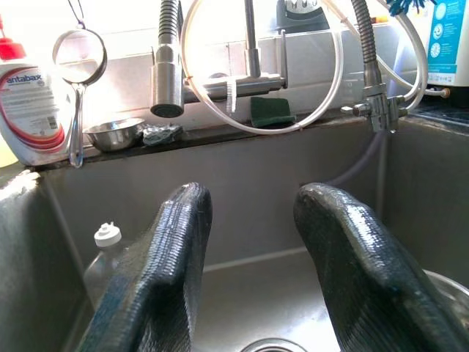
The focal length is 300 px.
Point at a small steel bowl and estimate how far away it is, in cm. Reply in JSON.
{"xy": [114, 136], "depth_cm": 41.6}
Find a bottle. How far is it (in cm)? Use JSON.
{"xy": [98, 274], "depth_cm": 35.5}
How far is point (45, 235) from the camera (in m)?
0.40
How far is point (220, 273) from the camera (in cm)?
50.5
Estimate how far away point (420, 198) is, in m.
0.42
